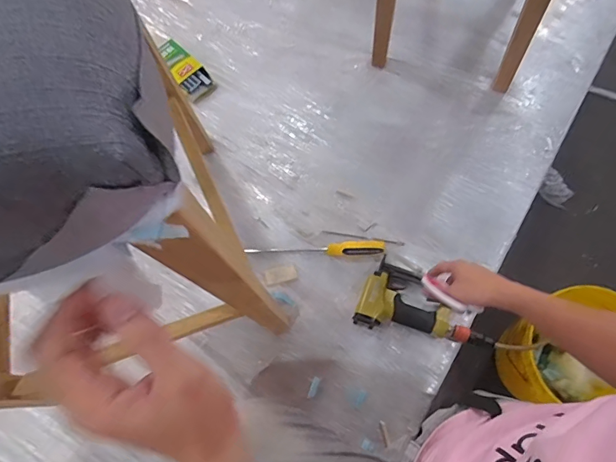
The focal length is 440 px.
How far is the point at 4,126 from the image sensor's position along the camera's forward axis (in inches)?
7.89

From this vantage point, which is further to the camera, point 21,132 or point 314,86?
point 314,86

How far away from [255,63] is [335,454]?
83.8 cm

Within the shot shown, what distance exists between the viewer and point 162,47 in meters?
1.061

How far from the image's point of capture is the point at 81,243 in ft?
0.814

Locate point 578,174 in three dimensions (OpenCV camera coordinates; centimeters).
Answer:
(96.5, -20.3, 151.8)

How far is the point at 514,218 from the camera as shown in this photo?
880mm

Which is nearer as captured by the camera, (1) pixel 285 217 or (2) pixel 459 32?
(1) pixel 285 217

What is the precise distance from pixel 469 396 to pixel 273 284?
80.7 cm

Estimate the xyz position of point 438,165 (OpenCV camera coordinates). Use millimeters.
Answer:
(279, -140, 931)

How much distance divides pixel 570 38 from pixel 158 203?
1.131 meters

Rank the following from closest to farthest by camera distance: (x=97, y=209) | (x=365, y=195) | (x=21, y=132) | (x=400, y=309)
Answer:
1. (x=21, y=132)
2. (x=97, y=209)
3. (x=400, y=309)
4. (x=365, y=195)

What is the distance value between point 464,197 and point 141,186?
0.783m

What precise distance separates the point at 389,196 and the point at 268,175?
0.853 feet

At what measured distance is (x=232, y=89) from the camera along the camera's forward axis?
40.53 inches

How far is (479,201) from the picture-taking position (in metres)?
0.897

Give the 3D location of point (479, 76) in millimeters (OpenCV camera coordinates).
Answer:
(392, -352, 996)

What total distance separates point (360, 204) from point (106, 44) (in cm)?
70.8

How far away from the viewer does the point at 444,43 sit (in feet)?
3.398

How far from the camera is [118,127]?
22.0 centimetres

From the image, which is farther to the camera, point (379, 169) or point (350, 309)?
point (379, 169)

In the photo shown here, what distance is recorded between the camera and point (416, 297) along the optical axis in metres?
0.827

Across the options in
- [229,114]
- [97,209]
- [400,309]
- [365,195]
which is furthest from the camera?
[229,114]
